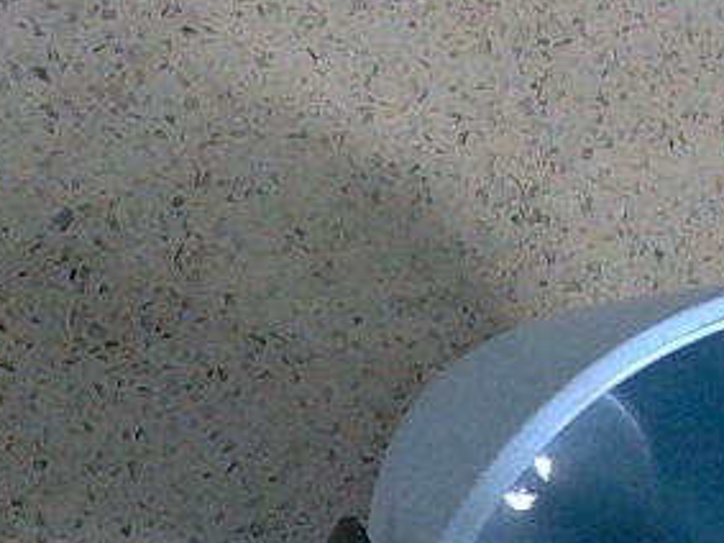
[request] What's the z-distance of the surface at (x=62, y=436) from the camera in cm?
[reply] 16.8 centimetres
[request] Does the camera see the surface at (x=658, y=449) at a greater distance than the surface at (x=359, y=354)?
[reply] No
[request] I need to know which of the surface at (x=14, y=152) and the surface at (x=489, y=26) is farther from the camera.
[reply] The surface at (x=489, y=26)
[request] From the camera, how far is the surface at (x=451, y=534) in cm?
[reply] 7.6 centimetres
[request] What's the 3D distance the surface at (x=658, y=449) to the surface at (x=359, y=354) in cm?
[reply] 5.9 centimetres
[request] So how far away from us is the surface at (x=8, y=111) in this picture in cm?
[reply] 17.1 centimetres
[request] Kindly provide the distance between the surface at (x=8, y=111) and the surface at (x=489, y=26). Give it in cm.
[reply] 10.1 centimetres
